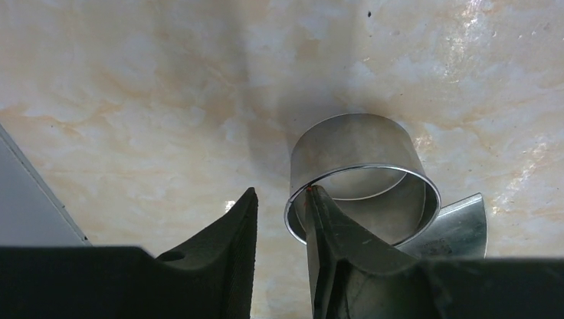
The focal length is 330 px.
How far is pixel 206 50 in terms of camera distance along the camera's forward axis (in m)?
0.137

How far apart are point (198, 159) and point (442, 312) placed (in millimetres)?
160

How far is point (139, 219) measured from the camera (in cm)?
22.6

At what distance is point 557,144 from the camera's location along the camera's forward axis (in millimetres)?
166

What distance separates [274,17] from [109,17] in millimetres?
65

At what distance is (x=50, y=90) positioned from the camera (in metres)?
0.154

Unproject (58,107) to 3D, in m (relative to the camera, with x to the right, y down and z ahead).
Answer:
(-0.109, -0.025, 0.161)

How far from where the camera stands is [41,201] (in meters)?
0.221

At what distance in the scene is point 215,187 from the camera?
0.652 feet

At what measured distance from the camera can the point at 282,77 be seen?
5.69 inches

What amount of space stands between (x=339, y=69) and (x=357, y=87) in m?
0.012

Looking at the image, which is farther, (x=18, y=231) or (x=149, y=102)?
(x=18, y=231)

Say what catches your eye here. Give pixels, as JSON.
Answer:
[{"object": "metal ring cutter", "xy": [362, 179]}]

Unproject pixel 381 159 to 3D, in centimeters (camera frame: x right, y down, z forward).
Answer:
(4.1, 0.0, 13.5)

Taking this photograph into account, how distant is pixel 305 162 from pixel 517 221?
0.525 feet

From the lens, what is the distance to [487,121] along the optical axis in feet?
0.515

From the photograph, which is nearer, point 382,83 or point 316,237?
point 316,237

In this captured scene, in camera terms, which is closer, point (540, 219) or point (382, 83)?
point (382, 83)
